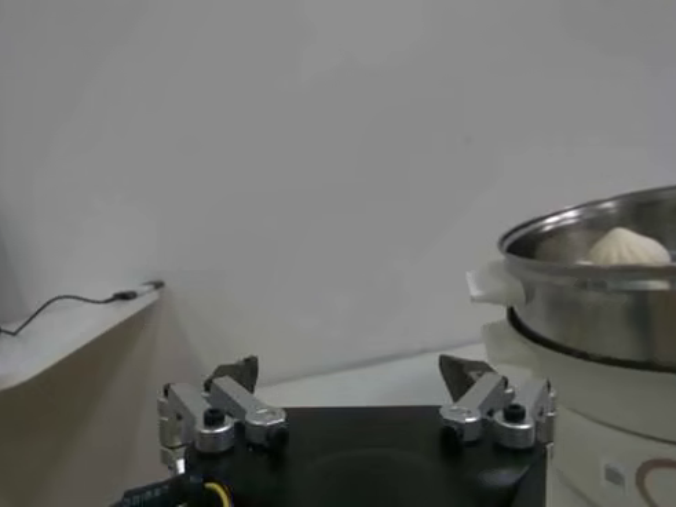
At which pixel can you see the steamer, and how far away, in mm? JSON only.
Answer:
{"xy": [653, 310], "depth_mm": 288}

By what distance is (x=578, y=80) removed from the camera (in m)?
0.673

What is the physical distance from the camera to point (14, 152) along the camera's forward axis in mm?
732

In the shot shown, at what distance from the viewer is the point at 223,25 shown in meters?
0.682

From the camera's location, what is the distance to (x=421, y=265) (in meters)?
0.737

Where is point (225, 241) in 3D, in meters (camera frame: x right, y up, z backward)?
(-0.187, 0.019, -0.744)

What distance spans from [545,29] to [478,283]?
0.462m

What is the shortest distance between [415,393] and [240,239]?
1.192 feet

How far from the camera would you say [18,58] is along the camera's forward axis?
705 millimetres

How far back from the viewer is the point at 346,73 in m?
0.687

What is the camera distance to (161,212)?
739 mm

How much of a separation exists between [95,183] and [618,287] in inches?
29.25

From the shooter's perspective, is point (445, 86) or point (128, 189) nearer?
point (445, 86)

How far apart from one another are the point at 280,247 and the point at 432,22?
1.346 ft

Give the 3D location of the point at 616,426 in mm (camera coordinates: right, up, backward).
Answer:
(207, -129, -338)

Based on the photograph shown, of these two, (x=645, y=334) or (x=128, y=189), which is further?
(x=128, y=189)

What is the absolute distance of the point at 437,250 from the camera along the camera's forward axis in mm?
731
